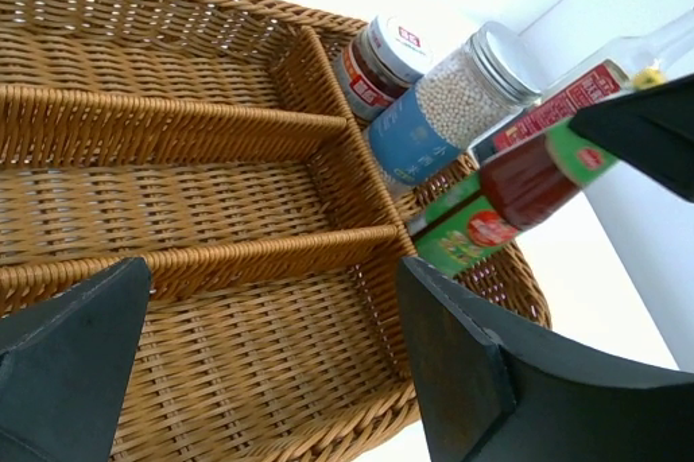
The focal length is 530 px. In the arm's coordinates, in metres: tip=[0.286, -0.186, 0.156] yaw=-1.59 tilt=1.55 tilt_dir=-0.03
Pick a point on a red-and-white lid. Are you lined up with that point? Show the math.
Red-and-white lid: at (402, 49)
Where the gripper would land, going straight down: (112, 396)
Offset right in the image ≈ 0.121 m
Offset up in the image ≈ 0.234 m
Image right, in the arm's axes = (cos(yaw), sin(yaw)) = (cos(-1.59), sin(-1.59)) = (-0.019, -1.000)
Image up, in the arm's axes = (-sin(yaw), cos(yaw)) = (1.000, -0.019)
Move = offset right × image right + offset up × image up = 0.121 × (-0.019, -1.000) + 0.234 × (1.000, -0.019) = (0.232, -0.125) m
New position = tip + move = (0.286, -0.186) + (0.232, -0.125) = (0.518, -0.311) m
Distance to move = √(0.232² + (-0.125)²) = 0.264 m
Lined up (within 0.02 m)? 0.264 ≥ 0.02, so no
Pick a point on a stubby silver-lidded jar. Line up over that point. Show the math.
Stubby silver-lidded jar: at (489, 78)
Where the gripper would land, going straight down: (112, 396)
Offset right in the image ≈ 0.145 m
Offset up in the image ≈ 0.177 m
Image right, in the arm's axes = (cos(yaw), sin(yaw)) = (cos(-1.59), sin(-1.59)) = (-0.019, -1.000)
Image up, in the arm's axes = (-sin(yaw), cos(yaw)) = (1.000, -0.019)
Move = offset right × image right + offset up × image up = 0.145 × (-0.019, -1.000) + 0.177 × (1.000, -0.019) = (0.174, -0.148) m
New position = tip + move = (0.286, -0.186) + (0.174, -0.148) = (0.460, -0.334) m
Distance to move = √(0.174² + (-0.148)²) = 0.228 m
Lined up before the move (within 0.02 m)? 0.228 ≥ 0.02, so no
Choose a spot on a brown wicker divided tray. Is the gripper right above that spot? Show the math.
Brown wicker divided tray: at (82, 109)
Where the gripper would land, going straight down: (112, 396)
Offset right in the image ≈ -0.055 m
Offset up in the image ≈ 0.109 m
Image right, in the arm's axes = (cos(yaw), sin(yaw)) = (cos(-1.59), sin(-1.59)) = (-0.019, -1.000)
Image up, in the arm's axes = (-sin(yaw), cos(yaw)) = (1.000, -0.019)
Move = offset right × image right + offset up × image up = -0.055 × (-0.019, -1.000) + 0.109 × (1.000, -0.019) = (0.110, 0.053) m
New position = tip + move = (0.286, -0.186) + (0.110, 0.053) = (0.396, -0.133) m
Distance to move = √(0.110² + 0.053²) = 0.122 m
Lined up (within 0.02 m)? 0.122 ≥ 0.02, so no
